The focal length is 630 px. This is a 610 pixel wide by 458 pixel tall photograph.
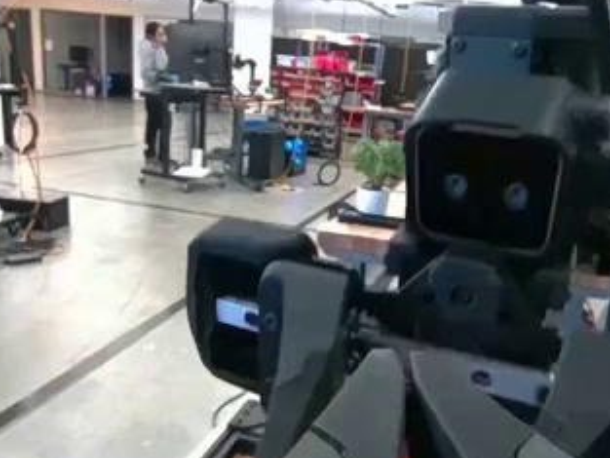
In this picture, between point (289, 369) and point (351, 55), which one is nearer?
point (289, 369)

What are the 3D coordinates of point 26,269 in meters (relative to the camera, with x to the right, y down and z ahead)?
(-1.613, 0.244, 3.762)

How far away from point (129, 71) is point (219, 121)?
87.4 cm

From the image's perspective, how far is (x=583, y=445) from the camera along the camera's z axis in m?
0.146

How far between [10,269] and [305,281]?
155.20 inches

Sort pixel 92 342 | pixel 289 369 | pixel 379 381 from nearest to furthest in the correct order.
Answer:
1. pixel 379 381
2. pixel 289 369
3. pixel 92 342

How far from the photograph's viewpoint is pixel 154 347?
284.2cm

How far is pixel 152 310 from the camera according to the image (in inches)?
129.34

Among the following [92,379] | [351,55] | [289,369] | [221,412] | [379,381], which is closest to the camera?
[379,381]

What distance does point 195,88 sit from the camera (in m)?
5.441

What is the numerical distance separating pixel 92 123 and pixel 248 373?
20.033 ft

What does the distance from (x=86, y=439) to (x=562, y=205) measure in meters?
2.233

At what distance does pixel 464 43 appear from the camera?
228 mm

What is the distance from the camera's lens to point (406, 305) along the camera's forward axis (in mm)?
201

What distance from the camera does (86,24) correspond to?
5688 millimetres

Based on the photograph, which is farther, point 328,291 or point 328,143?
point 328,143

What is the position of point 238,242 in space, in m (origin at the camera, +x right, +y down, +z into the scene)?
(-0.022, 0.005, 0.214)

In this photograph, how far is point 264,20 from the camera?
5.485 meters

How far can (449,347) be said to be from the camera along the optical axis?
19.8cm

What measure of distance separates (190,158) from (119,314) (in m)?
2.877

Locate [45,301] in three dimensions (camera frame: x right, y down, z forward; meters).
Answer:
(-1.329, 0.376, 3.314)

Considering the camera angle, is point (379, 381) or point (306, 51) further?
point (306, 51)

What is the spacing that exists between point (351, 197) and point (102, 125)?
181.08 inches
